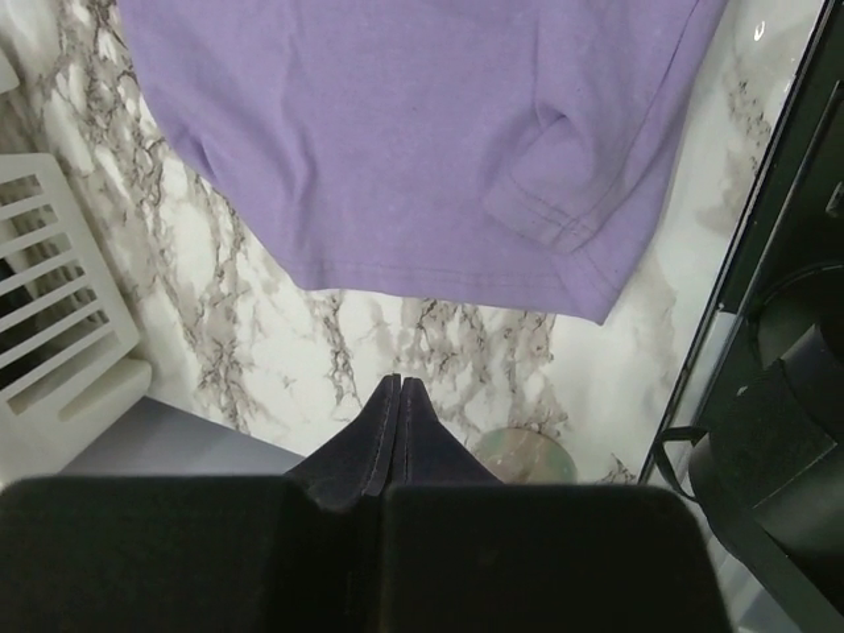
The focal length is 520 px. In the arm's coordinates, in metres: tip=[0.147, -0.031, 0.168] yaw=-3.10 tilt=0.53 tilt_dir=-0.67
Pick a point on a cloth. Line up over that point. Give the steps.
Cloth: at (458, 150)
Where the gripper would land: (535, 216)
Gap right in the picture: about -0.045 m
Gap up in the picture: about 0.031 m
Picture right, in the arm's axes = (cos(yaw), sin(yaw)) = (cos(-3.10), sin(-3.10)) = (-0.999, -0.042)
Picture up, in the arm's axes = (-sin(yaw), cos(yaw)) = (0.042, -0.999)
Move = gap right * picture right + gap up * picture up = -0.045 * (-0.999, -0.042) + 0.031 * (0.042, -0.999) = (0.046, -0.029) m
Goal = tip + move = (0.147, -0.031) + (0.046, -0.029) = (0.193, -0.060) m
Length of the move = sqrt(0.046^2 + (-0.029)^2) = 0.054 m
Lined up before moving (within 0.02 m)? 0.054 >= 0.02, so no
